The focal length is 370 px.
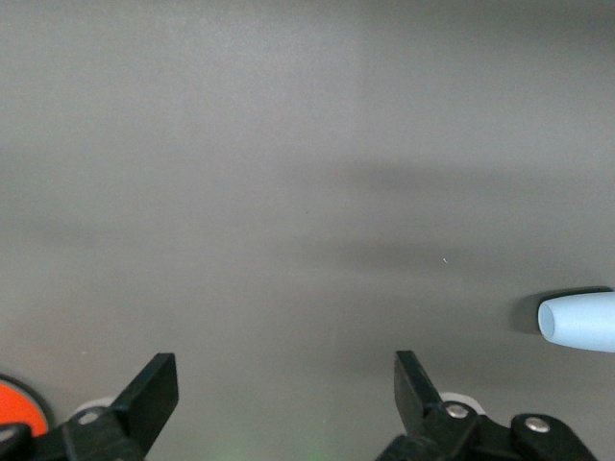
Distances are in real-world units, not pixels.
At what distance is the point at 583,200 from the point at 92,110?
1.982 ft

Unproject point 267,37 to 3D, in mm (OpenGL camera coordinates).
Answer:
(-47, 216, -406)

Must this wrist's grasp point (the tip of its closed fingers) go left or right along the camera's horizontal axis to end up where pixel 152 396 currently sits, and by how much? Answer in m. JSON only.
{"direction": "left", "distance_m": 0.045}

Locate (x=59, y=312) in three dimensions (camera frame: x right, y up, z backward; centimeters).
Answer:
(-36.9, -11.4, -54.2)

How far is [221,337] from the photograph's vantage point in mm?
545

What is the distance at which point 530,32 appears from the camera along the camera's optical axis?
393 millimetres

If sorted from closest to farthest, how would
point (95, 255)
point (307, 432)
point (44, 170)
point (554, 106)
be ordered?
point (554, 106), point (44, 170), point (95, 255), point (307, 432)

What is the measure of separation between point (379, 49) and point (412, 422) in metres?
0.390

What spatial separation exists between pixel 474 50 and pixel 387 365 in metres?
0.426

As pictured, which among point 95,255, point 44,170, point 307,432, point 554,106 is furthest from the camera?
point 307,432

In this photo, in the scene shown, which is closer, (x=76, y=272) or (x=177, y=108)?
(x=177, y=108)

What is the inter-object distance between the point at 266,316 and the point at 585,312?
41.2cm

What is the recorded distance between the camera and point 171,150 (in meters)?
0.453

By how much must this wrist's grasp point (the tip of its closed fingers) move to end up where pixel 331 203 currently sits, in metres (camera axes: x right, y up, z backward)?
(0.036, 0.102, -0.303)

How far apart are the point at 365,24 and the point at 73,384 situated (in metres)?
0.665

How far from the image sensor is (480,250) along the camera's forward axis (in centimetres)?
48.1

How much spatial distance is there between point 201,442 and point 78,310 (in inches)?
11.58

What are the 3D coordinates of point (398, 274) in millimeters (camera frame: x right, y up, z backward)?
(117, -53, -498)

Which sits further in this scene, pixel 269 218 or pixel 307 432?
pixel 307 432

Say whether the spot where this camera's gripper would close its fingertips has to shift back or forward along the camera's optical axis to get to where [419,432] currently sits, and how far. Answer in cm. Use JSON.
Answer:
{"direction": "back", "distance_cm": 6.4}

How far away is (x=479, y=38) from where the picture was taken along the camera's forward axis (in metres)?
0.397

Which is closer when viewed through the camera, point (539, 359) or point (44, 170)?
point (44, 170)

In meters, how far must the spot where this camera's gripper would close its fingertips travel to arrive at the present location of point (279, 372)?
0.425

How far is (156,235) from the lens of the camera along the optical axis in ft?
1.619

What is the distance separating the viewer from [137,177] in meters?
0.466

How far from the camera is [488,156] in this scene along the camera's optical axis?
439 mm

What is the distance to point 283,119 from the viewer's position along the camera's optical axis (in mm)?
435
